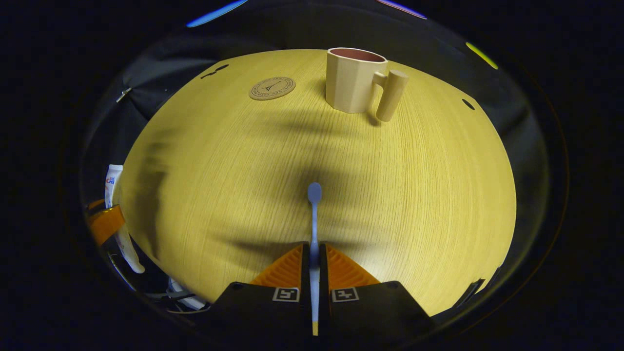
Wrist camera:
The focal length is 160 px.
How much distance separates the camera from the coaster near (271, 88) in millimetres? 238
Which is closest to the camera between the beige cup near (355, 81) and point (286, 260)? point (286, 260)
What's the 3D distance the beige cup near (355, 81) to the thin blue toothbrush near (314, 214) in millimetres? 176
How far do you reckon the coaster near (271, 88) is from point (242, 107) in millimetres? 68
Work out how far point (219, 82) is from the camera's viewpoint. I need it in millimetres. 284
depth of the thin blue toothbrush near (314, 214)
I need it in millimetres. 149
